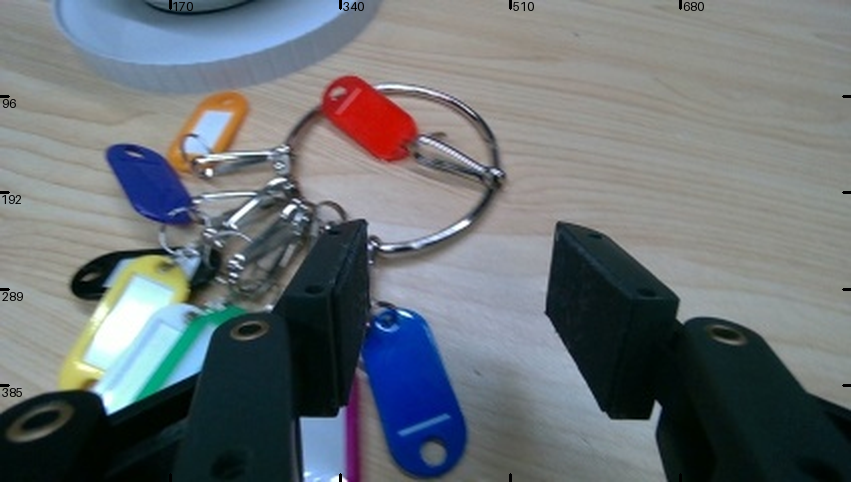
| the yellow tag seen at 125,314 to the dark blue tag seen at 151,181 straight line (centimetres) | 5.2 |
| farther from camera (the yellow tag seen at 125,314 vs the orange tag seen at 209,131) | orange tag |
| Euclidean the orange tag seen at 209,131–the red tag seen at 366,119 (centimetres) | 6.6 |
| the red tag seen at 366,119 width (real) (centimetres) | 2.2 |
